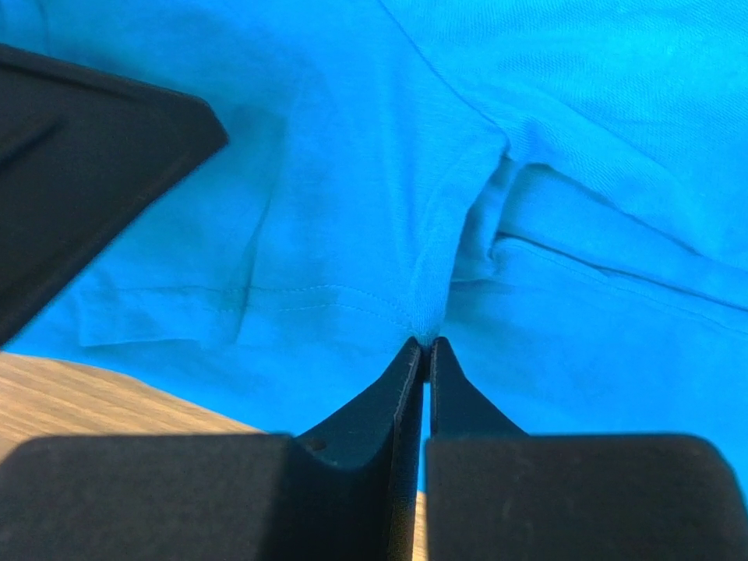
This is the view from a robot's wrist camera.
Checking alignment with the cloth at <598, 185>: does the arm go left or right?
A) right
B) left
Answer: A) right
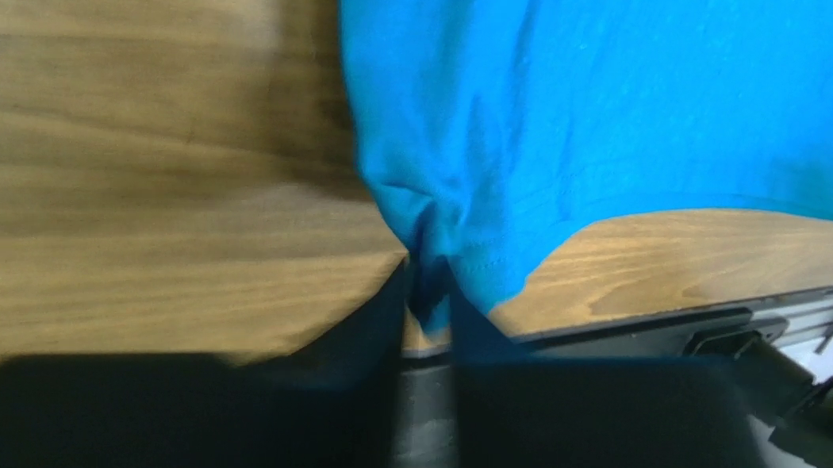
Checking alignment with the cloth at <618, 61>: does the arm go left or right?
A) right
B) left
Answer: A) right
